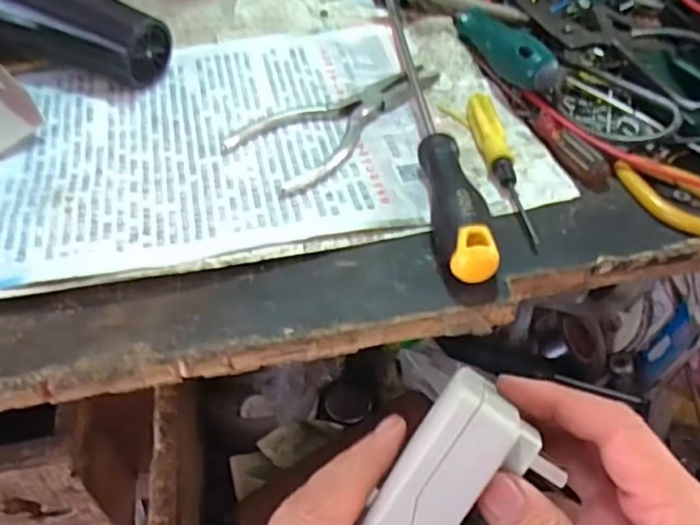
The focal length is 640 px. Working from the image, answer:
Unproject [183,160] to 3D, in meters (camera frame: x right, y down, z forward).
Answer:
(-0.097, -0.060, 0.376)

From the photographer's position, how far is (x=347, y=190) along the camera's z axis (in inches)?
13.96

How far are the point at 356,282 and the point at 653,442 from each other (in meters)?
0.147

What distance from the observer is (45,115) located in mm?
400

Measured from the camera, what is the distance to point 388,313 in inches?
11.82

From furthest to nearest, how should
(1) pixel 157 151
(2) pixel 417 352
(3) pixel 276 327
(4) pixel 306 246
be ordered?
(2) pixel 417 352
(1) pixel 157 151
(4) pixel 306 246
(3) pixel 276 327

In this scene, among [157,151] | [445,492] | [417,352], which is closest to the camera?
[445,492]

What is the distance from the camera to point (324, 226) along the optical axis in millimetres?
334

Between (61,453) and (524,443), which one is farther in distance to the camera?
(61,453)

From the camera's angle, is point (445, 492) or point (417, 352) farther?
point (417, 352)

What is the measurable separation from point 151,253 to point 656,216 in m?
0.268

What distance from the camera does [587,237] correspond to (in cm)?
33.3

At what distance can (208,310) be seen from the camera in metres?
0.303

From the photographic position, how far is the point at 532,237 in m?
0.325

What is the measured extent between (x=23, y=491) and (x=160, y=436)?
72 mm

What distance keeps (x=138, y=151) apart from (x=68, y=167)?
3.9 cm

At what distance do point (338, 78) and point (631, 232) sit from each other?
215 millimetres

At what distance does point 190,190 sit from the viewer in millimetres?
356

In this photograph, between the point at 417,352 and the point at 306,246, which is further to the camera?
the point at 417,352

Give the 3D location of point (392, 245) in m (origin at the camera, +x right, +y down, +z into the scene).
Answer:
(0.022, -0.009, 0.328)

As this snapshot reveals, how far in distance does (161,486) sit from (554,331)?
294 mm

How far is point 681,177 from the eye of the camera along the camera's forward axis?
0.351 metres

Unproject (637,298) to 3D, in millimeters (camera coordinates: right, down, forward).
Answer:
(215, 27, 469)
